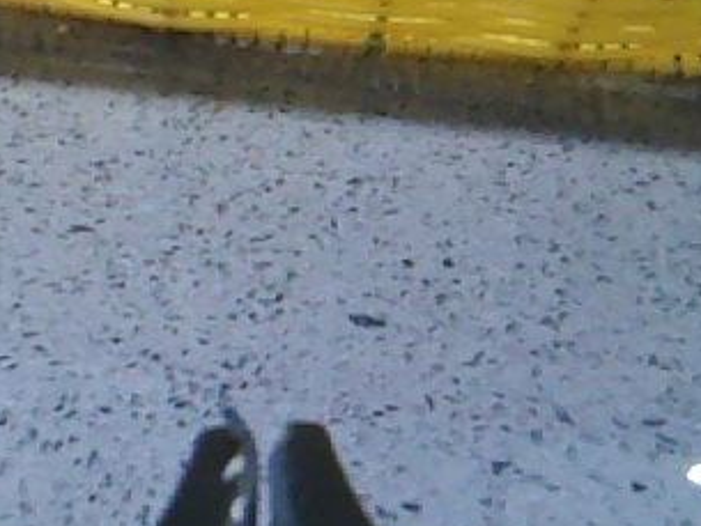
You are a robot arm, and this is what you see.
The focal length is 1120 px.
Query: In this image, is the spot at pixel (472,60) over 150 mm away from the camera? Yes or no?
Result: yes
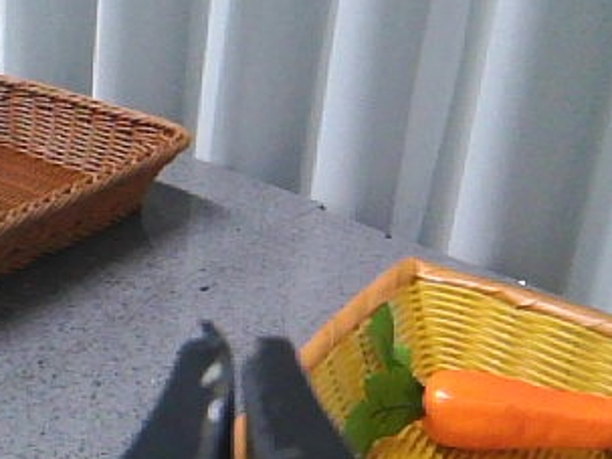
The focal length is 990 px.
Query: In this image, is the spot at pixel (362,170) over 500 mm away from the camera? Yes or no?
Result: yes
